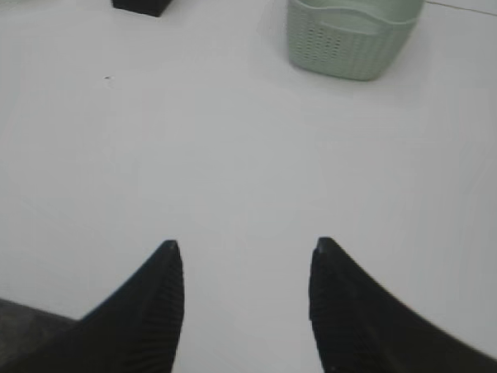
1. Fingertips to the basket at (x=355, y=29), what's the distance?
Estimated at 39 centimeters.
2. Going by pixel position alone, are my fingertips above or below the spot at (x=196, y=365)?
The fingertips appear above the spot at (x=196, y=365) in the shot.
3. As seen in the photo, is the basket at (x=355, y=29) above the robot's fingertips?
Yes.
